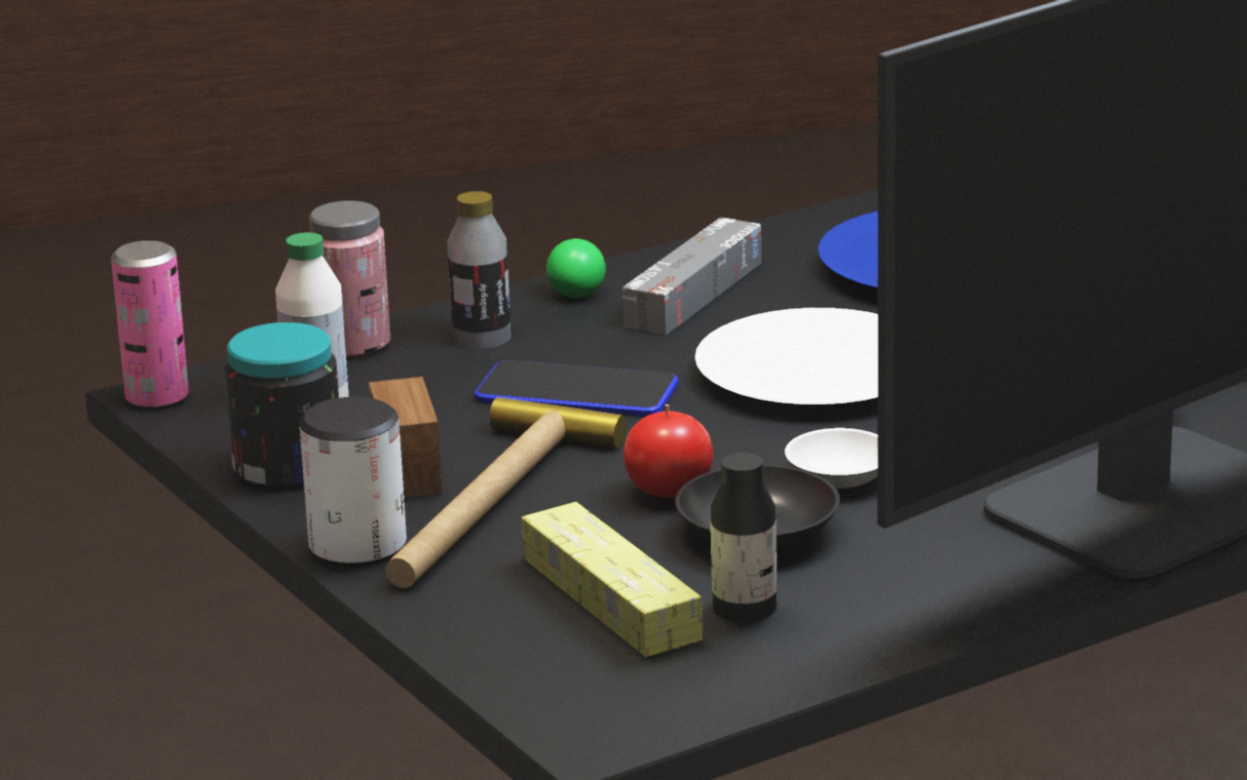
Q1. Find the depth of the bottle near (743, 542).
(A) 1.23 metres (B) 2.31 metres
A1. B

Q2. what is distance between the bottle near (743, 542) and the can near (353, 481)
(A) 0.62 metres (B) 0.30 metres (C) 1.28 metres (D) 2.62 metres
A2. B

Q3. Ranking the jar near (357, 271) and pixel (264, 280) by distance from the camera, which comes out farther?
(A) the jar near (357, 271) (B) pixel (264, 280)
A3. B

Q4. Tell which is farther away: pixel (724, 319) or pixel (1114, 389).
(A) pixel (1114, 389) (B) pixel (724, 319)
A4. B

Q5. Pixel (763, 205): how much farther than the can near (353, 481)?
(A) 3.32 metres (B) 2.01 metres
A5. A

